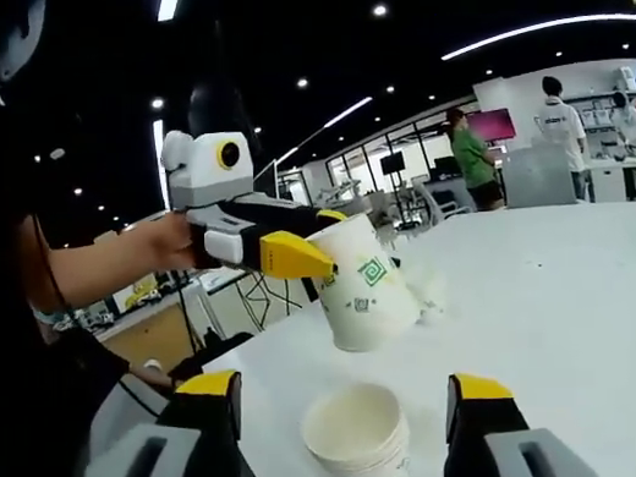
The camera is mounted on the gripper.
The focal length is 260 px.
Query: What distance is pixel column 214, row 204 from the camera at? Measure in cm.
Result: 22.1
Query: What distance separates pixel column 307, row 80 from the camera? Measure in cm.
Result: 332.9
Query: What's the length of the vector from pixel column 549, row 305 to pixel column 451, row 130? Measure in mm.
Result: 2279
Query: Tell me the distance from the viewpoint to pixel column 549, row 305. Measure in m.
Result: 0.275
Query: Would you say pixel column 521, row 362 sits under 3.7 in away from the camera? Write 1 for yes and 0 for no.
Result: 0
